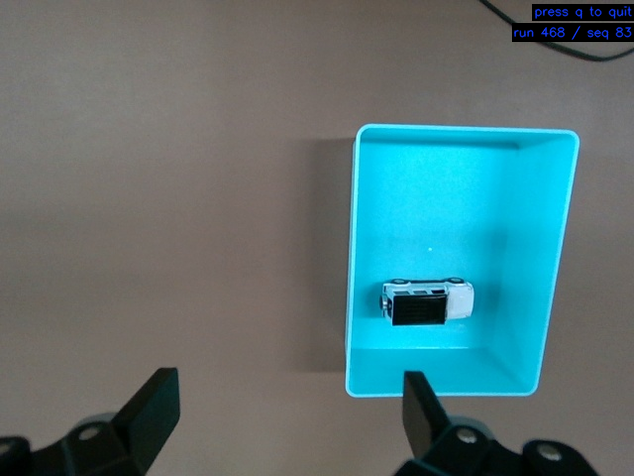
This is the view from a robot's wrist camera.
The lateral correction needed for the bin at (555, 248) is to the right.
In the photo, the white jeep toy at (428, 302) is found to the right of the gripper.
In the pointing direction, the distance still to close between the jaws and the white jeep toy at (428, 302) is 32.4 cm.
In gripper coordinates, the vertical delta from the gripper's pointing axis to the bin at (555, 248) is 1.9 cm up.
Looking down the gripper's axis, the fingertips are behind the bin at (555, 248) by 26.7 cm.
